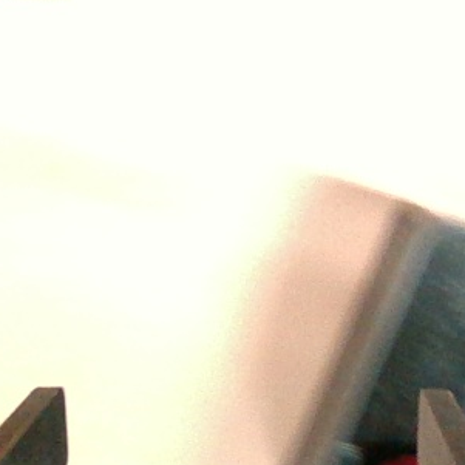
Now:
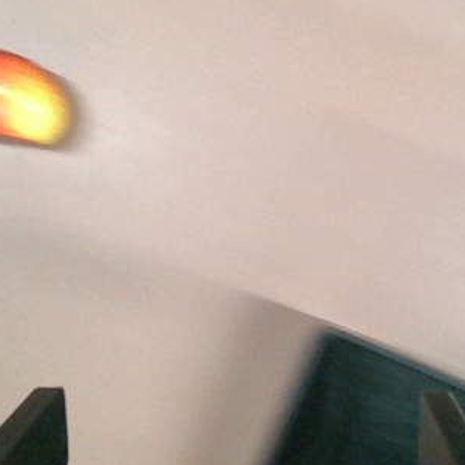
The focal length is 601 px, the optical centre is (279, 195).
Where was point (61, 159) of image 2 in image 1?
[47, 9]
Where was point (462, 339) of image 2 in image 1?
out of view
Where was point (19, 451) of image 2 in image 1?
on the gripper
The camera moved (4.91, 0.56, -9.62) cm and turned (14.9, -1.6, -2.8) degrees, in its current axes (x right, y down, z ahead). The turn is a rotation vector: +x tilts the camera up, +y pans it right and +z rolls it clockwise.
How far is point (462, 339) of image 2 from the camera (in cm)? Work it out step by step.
Match in image 1: out of view, so can't triangulate
Depth by eye ≈ 44.2 cm
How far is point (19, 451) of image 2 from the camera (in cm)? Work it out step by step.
Match in image 1: it moves with the camera, so can't triangulate
Depth by eye ≈ 12.3 cm
